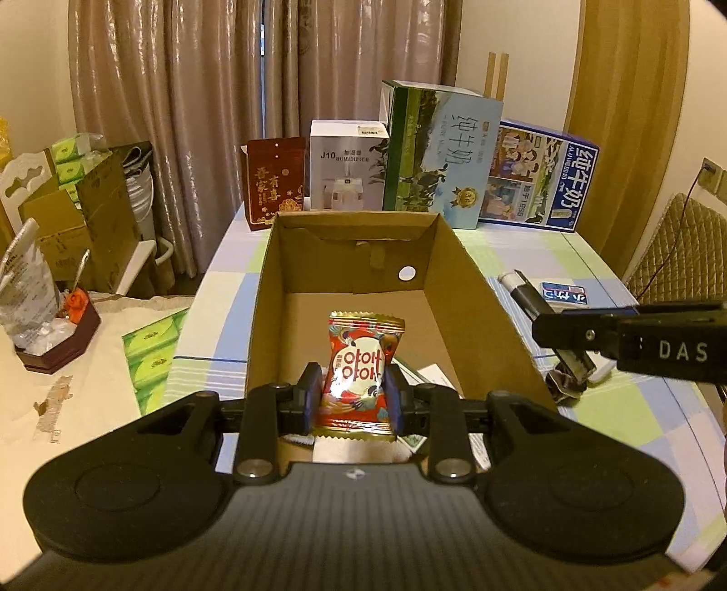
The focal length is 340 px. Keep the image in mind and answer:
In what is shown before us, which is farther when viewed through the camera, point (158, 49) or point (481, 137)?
point (158, 49)

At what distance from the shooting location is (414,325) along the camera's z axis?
445 millimetres

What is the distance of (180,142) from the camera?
51.05 inches

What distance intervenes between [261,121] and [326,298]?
3.821ft

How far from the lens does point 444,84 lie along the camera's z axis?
129.1 cm

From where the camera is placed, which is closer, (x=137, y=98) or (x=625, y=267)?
(x=625, y=267)

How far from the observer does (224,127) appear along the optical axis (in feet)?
4.341

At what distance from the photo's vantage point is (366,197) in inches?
23.71

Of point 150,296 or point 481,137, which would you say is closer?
point 481,137

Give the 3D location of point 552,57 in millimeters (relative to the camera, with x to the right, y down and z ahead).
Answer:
(511, -595, 610)

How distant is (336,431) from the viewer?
0.441ft

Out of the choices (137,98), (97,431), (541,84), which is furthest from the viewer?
(137,98)

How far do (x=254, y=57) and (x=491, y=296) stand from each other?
4.464 feet

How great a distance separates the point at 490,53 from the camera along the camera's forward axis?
88.5cm

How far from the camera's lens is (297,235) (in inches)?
16.61

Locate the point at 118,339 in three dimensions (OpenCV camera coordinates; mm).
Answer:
(-607, 131, 714)

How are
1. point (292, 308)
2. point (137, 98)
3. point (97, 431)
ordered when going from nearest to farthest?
point (292, 308), point (97, 431), point (137, 98)

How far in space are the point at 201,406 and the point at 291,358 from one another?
1.013 feet

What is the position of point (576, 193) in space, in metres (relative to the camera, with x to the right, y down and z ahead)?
(0.510, -0.219, 0.637)

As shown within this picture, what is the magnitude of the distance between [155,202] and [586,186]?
5.505ft

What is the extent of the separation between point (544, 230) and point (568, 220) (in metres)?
0.074

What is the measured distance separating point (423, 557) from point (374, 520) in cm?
1.1

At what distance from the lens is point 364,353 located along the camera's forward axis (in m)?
0.156
